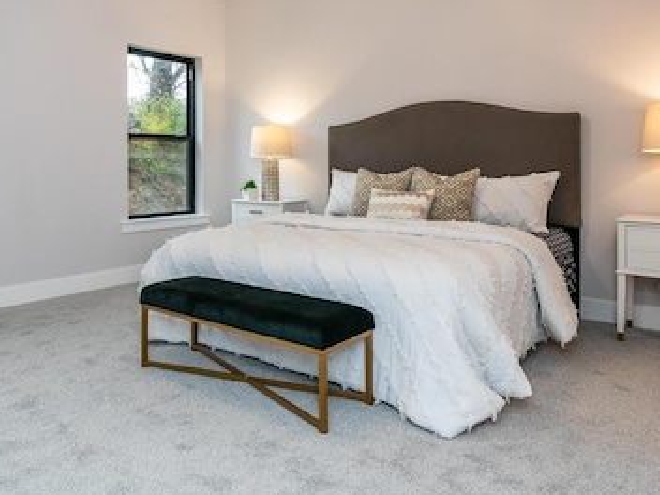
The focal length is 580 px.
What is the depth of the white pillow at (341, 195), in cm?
444.1
